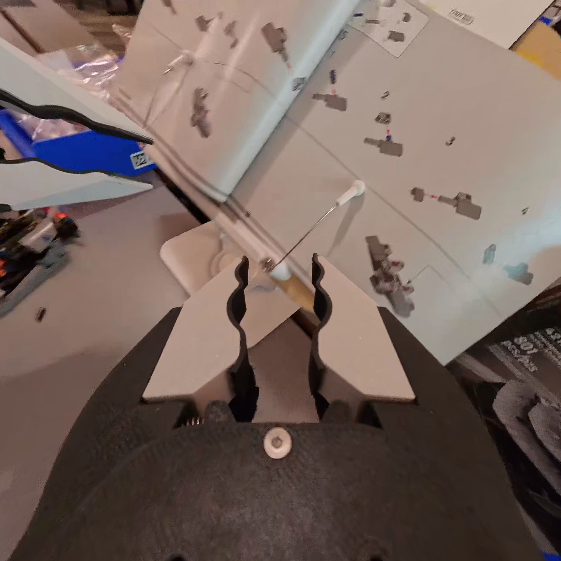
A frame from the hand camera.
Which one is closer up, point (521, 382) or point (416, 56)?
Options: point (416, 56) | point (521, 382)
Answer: point (416, 56)
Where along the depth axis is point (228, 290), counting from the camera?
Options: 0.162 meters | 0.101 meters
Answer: 0.101 meters
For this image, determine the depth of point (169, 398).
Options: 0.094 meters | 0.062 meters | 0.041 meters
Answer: 0.062 meters
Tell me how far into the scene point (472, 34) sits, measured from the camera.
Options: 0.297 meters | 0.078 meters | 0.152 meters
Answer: 0.152 meters
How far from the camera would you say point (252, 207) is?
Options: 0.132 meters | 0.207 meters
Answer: 0.207 meters
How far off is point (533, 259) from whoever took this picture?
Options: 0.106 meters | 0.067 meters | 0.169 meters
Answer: 0.169 meters
